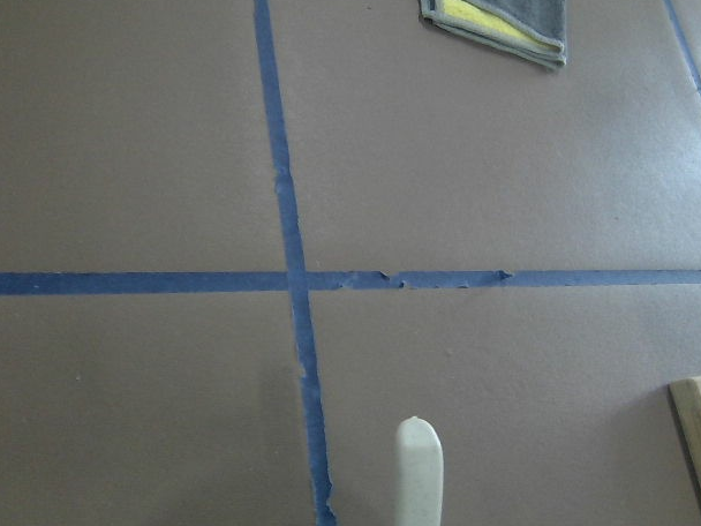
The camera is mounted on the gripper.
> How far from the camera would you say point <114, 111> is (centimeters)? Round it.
About 26 centimeters
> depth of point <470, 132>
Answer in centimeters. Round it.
About 35 centimeters
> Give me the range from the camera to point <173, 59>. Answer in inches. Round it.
About 11 inches
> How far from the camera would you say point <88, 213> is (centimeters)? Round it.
About 24 centimeters
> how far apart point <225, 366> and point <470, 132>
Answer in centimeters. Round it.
About 22 centimeters
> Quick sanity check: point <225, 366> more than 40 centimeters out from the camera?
No
